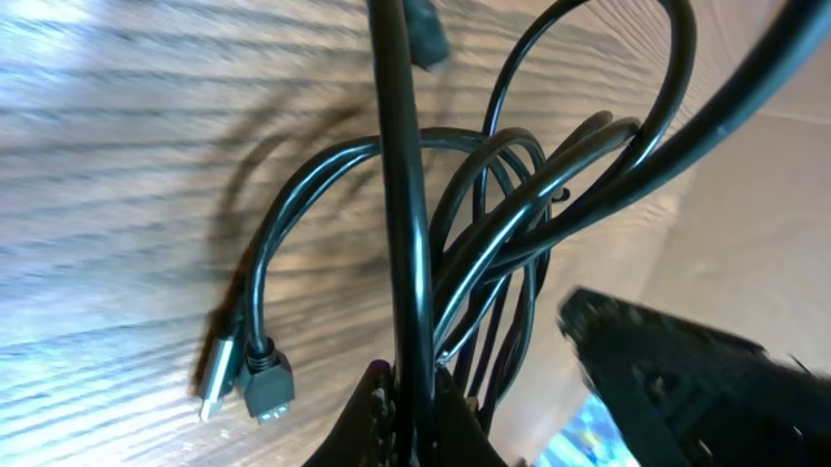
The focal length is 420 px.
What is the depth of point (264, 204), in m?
0.126
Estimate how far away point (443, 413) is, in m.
0.070
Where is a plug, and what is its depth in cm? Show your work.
Position in the image: (266, 380)
Endpoints: (242, 389), (291, 373)
Size in the image = sqrt((291 - 242)^2 + (389 - 373)^2) = 52 px
Real size ≈ 1.6 cm
Depth = focal length * real size / size in the image = 420 * 1.6 / 52 = 12.9 cm
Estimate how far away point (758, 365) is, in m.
0.096
